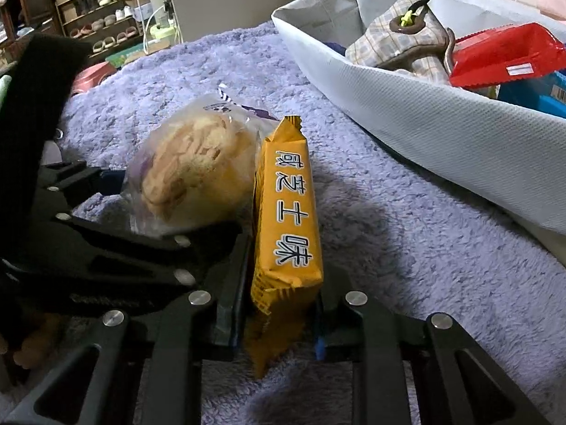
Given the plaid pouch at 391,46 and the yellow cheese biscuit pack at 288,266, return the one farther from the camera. the plaid pouch
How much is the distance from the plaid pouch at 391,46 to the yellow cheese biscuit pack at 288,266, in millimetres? 143 mm
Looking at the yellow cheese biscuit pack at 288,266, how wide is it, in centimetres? 1.9 cm
